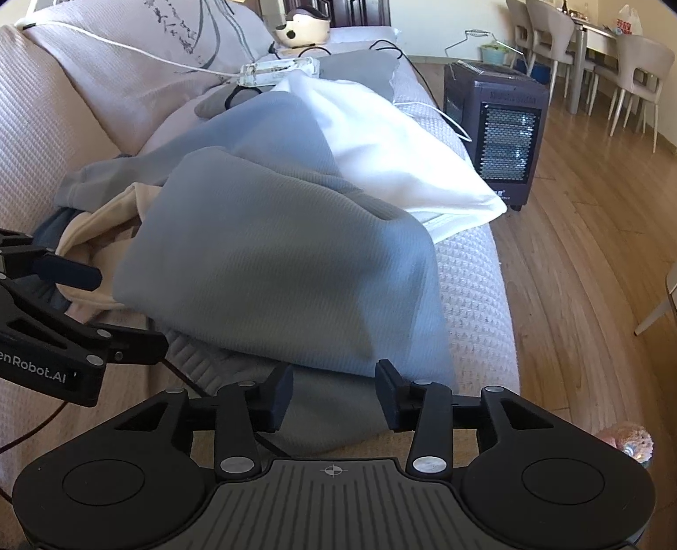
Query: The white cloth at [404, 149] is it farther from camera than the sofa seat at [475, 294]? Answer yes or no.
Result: yes
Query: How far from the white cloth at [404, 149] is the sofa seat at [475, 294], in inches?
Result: about 6.5 inches
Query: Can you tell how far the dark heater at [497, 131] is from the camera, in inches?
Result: about 29.8 inches
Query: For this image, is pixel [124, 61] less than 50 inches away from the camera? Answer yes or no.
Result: yes
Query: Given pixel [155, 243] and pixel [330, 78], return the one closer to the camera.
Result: pixel [155, 243]
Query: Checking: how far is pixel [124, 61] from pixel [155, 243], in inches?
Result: about 26.6 inches
